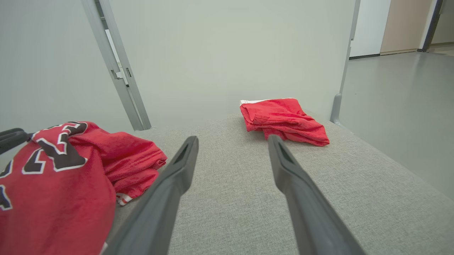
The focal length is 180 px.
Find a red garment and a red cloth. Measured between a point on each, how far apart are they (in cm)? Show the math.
Red garment: pixel (79, 164), depth ~ 18.1 cm
Red cloth: pixel (276, 116), depth ~ 34.3 cm
Gap in the image plane ~ 26.1 cm
Depth gap = 34.3 - 18.1 = 16.2 cm
Total distance = sqrt(gap in the image plane**2 + depth gap**2) = sqrt(26.1**2 + 16.2**2) = 30.7 cm
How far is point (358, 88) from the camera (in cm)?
200.7
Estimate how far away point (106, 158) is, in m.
0.220
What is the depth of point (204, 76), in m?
0.730
